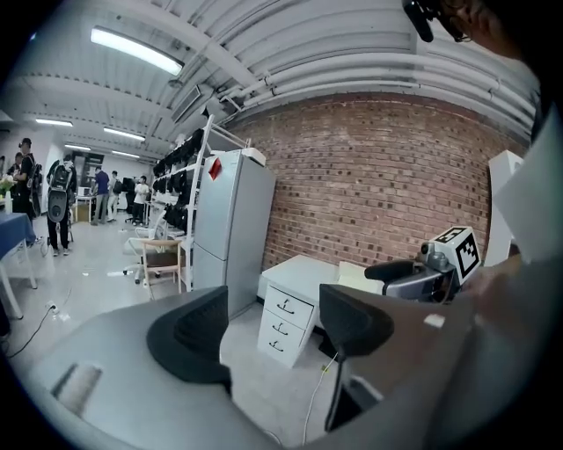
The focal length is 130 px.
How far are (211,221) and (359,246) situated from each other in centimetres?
126.3

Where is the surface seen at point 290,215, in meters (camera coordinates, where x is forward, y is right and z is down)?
(1.353, 0.121, -0.072)

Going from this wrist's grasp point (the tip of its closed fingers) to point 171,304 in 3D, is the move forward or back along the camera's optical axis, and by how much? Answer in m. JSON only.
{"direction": "back", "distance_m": 0.058}

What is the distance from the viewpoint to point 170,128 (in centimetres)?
254.1

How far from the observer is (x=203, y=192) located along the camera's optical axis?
3.661ft

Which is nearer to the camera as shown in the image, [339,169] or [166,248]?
[339,169]

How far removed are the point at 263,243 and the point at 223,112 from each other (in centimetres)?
220.6

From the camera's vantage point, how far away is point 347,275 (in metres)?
0.748

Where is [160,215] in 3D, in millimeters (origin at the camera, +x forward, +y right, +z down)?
(1390, -1543, -90)

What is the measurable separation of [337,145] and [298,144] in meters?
0.420

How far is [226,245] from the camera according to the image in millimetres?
966

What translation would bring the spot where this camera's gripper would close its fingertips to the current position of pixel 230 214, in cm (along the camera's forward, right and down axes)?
(83.6, -36.3, -11.8)

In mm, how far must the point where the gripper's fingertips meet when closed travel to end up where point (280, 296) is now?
748

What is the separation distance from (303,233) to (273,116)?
1.612m

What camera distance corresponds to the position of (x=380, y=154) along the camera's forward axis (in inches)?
36.16

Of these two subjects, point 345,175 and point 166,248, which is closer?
point 345,175

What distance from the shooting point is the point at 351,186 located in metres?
1.057

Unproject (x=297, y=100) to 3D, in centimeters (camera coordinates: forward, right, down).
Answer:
(133.9, 24.2, -157.7)

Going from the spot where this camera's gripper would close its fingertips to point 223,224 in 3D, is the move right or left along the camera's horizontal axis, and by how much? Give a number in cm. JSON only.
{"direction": "left", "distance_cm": 41.9}

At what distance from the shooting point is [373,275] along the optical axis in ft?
0.693

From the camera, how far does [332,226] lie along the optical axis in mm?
1138

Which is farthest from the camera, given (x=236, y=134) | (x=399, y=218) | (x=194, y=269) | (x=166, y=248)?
(x=236, y=134)

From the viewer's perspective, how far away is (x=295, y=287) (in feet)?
2.224

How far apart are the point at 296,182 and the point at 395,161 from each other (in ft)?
3.091

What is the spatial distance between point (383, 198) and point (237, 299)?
1629mm

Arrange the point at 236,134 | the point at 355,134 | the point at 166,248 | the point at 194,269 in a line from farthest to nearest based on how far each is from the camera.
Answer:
1. the point at 236,134
2. the point at 166,248
3. the point at 194,269
4. the point at 355,134
